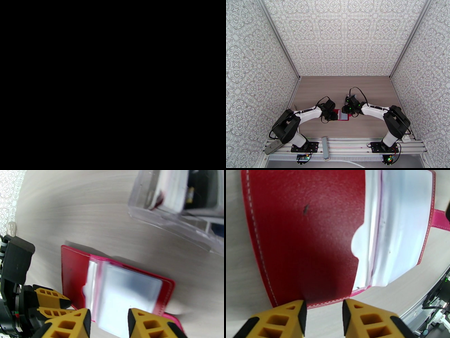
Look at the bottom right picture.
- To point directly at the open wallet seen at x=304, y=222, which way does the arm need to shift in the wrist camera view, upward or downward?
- up
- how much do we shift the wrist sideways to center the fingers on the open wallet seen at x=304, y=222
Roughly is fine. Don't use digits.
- left by one centimetre
